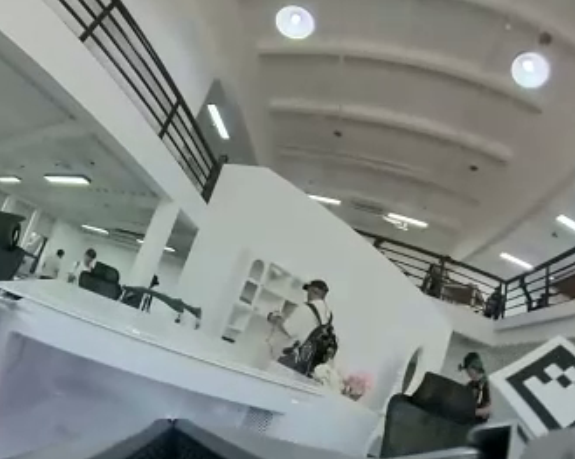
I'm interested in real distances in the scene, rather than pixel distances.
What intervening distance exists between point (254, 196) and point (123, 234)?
2048 mm

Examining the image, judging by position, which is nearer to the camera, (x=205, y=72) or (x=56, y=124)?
(x=56, y=124)

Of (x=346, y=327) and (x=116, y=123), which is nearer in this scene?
(x=116, y=123)

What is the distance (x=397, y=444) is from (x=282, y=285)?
2018 millimetres

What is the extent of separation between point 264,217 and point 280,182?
1.692 feet

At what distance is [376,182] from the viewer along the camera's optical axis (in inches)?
206.59

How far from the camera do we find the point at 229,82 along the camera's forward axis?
3569 mm

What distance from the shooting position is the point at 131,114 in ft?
7.101

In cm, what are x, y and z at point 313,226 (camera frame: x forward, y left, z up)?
(323.7, -30.0, 4.2)

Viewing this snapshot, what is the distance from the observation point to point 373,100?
4.044m

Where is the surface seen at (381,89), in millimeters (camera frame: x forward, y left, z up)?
(3868, -1396, 1948)

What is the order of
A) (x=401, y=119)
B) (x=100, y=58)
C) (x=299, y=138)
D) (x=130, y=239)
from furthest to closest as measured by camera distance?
(x=299, y=138) → (x=401, y=119) → (x=130, y=239) → (x=100, y=58)

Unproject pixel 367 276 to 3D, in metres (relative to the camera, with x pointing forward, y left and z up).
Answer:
(3.163, -0.930, -0.507)

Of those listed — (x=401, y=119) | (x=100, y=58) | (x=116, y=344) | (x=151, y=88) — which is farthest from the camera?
(x=401, y=119)

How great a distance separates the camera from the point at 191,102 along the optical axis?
3077 millimetres

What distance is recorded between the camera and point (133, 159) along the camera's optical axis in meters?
2.307

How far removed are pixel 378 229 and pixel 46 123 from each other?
17.496 ft

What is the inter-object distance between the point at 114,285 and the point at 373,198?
474.5 cm

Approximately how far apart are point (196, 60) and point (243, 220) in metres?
2.030

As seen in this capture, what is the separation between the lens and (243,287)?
281.4 cm

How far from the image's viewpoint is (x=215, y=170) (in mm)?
3779

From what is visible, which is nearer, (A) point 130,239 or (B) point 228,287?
(B) point 228,287

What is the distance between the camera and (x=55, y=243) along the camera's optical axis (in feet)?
9.933
